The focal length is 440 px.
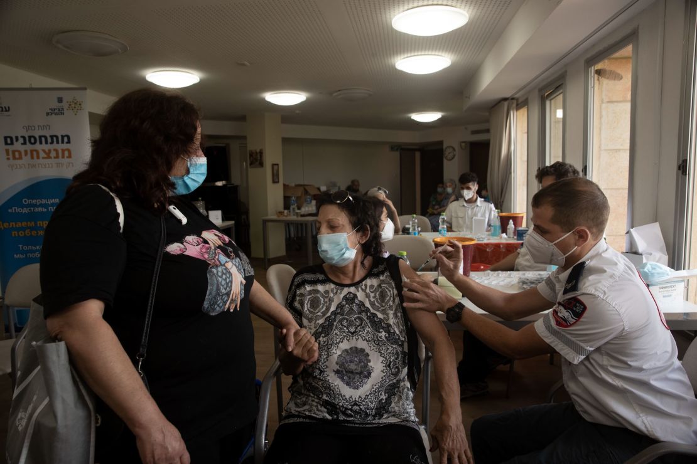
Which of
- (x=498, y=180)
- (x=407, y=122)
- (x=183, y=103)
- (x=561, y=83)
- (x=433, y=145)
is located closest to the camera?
(x=183, y=103)

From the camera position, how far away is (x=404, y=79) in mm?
5637

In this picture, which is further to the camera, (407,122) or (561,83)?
(407,122)

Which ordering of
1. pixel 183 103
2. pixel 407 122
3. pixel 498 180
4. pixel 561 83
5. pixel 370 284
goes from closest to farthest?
pixel 183 103 < pixel 370 284 < pixel 561 83 < pixel 498 180 < pixel 407 122

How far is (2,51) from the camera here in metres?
4.12

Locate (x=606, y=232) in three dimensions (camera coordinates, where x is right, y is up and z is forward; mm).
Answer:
(2174, -8, 3686)

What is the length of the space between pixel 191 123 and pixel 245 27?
296cm

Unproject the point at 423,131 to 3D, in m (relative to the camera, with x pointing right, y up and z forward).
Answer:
(1.94, 2.60, 11.30)

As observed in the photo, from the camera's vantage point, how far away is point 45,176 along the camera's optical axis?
3531 millimetres

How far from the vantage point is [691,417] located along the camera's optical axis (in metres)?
1.16

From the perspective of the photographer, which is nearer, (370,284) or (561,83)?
(370,284)

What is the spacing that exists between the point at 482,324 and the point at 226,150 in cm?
912

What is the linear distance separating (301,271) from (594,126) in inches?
135

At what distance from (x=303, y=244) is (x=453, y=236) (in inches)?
235

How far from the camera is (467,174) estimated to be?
5066 millimetres

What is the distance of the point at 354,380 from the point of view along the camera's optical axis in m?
1.40

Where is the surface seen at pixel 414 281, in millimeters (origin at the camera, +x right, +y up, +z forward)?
(225, -168, 1490)

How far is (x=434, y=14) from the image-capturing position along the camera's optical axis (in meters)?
3.16

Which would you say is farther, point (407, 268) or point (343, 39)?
point (343, 39)

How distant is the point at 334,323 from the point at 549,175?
7.12ft

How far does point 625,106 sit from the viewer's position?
348cm

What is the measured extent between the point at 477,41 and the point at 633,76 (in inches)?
63.3

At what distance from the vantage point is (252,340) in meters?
1.21
